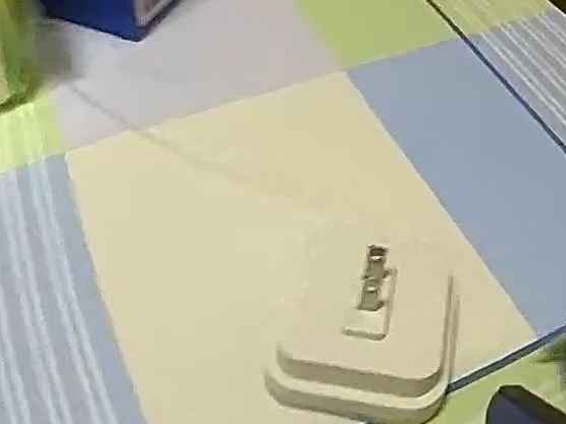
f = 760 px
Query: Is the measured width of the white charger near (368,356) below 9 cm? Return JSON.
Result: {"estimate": true}
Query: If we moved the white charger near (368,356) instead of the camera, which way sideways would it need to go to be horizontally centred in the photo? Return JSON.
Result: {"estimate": "left"}
